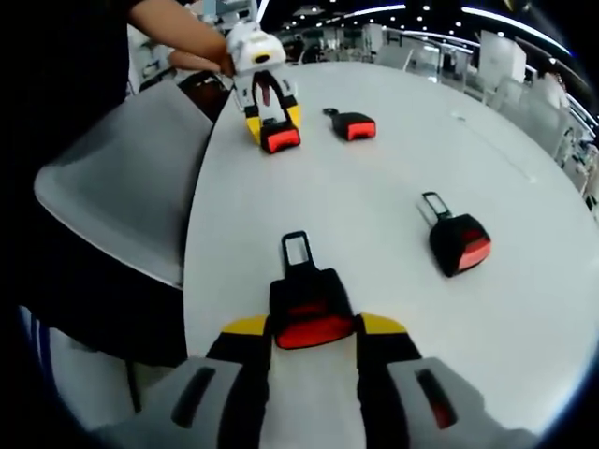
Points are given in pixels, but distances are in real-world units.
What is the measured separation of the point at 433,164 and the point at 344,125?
0.137 meters

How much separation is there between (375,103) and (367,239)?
0.401m

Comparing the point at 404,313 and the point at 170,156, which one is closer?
the point at 404,313

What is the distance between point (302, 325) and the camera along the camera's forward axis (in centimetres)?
10.4

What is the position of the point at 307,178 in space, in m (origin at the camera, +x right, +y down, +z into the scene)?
(0.001, -0.058, 0.222)

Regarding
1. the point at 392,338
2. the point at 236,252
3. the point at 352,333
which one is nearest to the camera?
the point at 392,338

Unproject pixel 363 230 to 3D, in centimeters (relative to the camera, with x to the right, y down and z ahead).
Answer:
(5.0, 0.1, 17.0)

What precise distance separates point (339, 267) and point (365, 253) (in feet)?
0.084

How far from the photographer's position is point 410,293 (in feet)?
0.426

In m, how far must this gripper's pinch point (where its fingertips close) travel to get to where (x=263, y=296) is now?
0.042

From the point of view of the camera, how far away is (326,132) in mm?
294

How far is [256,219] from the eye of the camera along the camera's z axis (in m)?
0.191

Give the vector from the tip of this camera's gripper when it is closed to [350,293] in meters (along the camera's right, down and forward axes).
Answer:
(0.028, -0.014, 0.012)

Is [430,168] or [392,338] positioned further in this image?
[430,168]

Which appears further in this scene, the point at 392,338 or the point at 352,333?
the point at 352,333

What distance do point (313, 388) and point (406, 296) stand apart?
95mm

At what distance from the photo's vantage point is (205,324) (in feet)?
0.427

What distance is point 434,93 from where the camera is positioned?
0.523m

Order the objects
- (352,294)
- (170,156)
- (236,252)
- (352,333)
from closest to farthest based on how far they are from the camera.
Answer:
(352,333) < (352,294) < (236,252) < (170,156)

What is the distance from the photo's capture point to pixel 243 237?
180 mm

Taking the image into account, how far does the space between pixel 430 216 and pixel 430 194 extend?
0.079ft

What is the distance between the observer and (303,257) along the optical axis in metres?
0.160

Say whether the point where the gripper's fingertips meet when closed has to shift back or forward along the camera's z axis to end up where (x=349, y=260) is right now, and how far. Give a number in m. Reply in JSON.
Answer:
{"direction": "forward", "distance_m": 0.028}

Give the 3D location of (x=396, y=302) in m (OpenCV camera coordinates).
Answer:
(0.066, 0.054, 0.128)

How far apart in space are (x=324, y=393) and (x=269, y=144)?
28.0cm

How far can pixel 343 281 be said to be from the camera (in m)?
0.144

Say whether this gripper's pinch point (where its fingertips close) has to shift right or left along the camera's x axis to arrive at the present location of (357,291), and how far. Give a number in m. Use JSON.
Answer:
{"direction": "right", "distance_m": 0.034}
